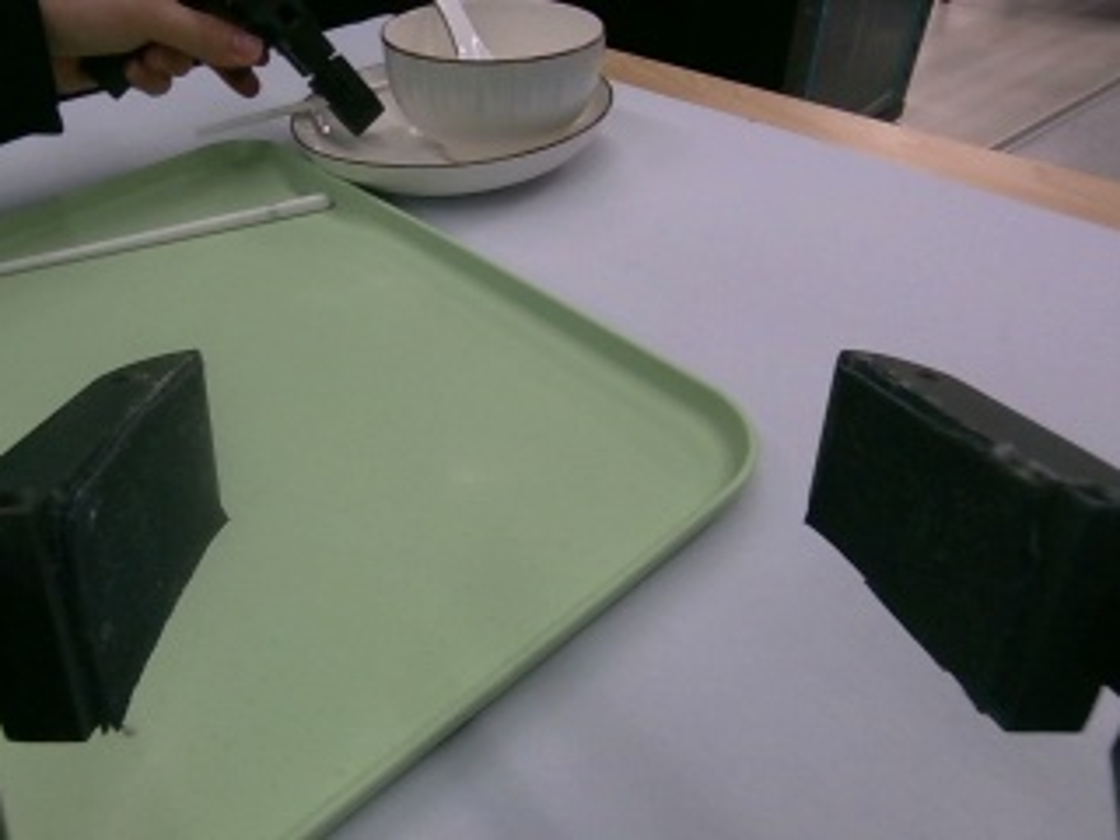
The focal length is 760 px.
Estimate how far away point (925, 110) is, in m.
2.190
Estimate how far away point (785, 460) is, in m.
0.248
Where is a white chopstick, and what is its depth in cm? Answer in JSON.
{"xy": [313, 201], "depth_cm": 40.0}
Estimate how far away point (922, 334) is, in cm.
29.3
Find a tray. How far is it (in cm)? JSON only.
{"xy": [477, 460], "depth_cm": 25.4}
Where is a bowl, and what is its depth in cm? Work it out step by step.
Pixel: (505, 99)
Edges: (386, 73), (600, 73)
Size in pixels = 600 - 386 = 214 px
Real size ≈ 10.9 cm
Distance = focal length · real size / size in pixels = 760 · 10.9 / 214 = 38.7 cm
